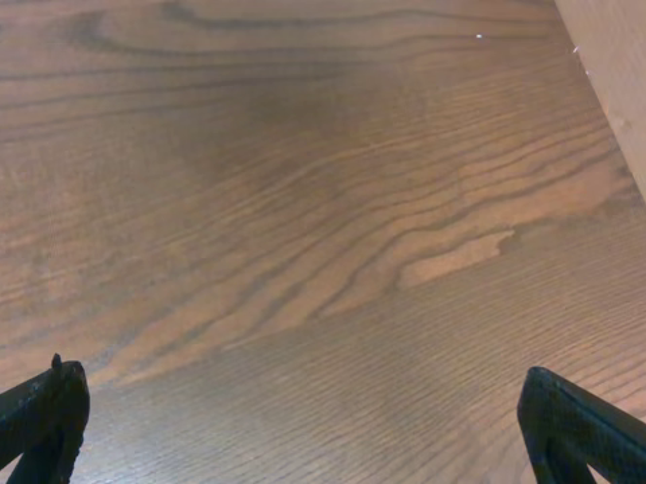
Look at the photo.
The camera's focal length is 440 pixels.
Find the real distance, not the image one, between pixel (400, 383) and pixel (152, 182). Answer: 24.7 cm
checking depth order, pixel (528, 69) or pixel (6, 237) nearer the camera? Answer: pixel (6, 237)
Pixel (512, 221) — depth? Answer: 40.2 cm
